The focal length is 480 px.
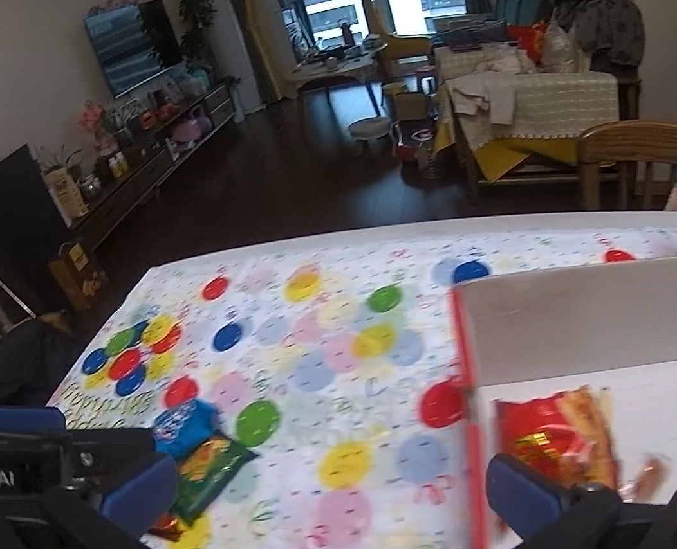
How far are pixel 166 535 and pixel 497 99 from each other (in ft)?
6.143

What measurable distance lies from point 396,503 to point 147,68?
4.143 m

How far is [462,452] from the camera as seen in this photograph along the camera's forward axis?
34.2 cm

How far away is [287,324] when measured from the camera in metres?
0.528

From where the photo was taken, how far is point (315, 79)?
3.324 meters

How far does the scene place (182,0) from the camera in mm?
3875

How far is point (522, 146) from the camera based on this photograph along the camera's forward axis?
6.309 ft

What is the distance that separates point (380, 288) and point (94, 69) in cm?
341.1

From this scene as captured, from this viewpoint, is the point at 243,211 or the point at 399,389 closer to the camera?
the point at 399,389

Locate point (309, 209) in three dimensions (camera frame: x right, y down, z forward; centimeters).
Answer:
(-14.9, -34.5, 251.7)

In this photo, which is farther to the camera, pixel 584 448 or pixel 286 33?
pixel 286 33

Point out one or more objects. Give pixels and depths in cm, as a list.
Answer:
- red snack bag [556,435]: 26.5 cm
- green packet [209,474]: 36.7 cm
- blue packet [183,422]: 38.8 cm

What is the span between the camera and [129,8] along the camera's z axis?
3307mm

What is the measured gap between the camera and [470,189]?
227.9 centimetres

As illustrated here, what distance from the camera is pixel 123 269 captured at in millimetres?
2500

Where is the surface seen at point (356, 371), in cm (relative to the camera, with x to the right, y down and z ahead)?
(1.7, 9.1, 44.4)

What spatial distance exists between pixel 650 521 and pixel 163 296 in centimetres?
66.1

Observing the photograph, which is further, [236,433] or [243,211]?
[243,211]
